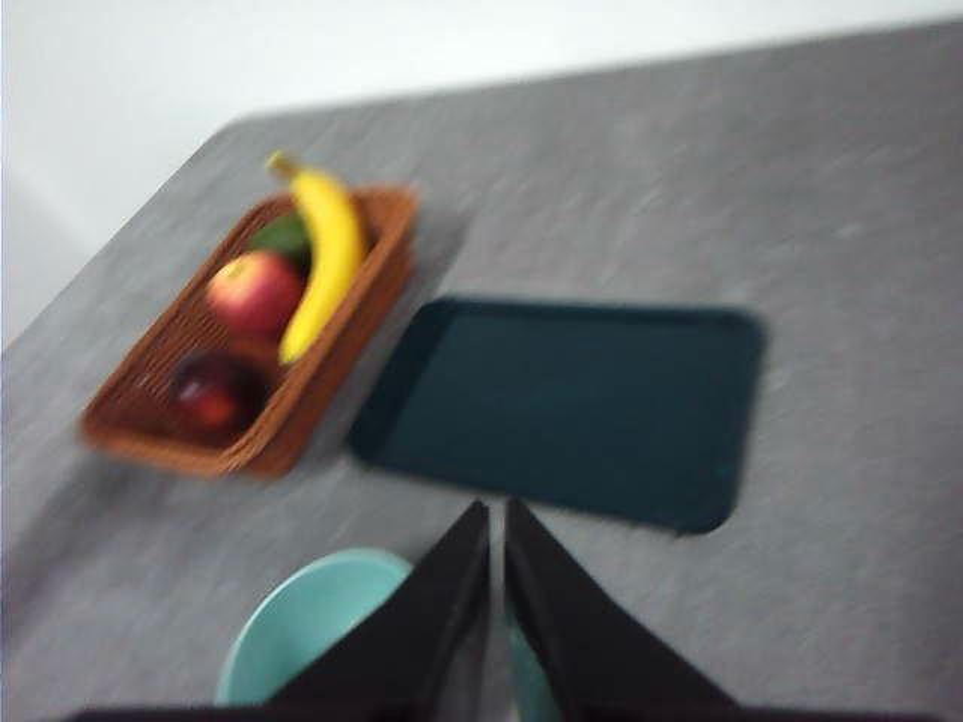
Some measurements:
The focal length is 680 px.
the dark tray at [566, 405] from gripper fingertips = 32.5 cm
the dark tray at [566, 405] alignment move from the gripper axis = right 4.8 cm and down 11.7 cm
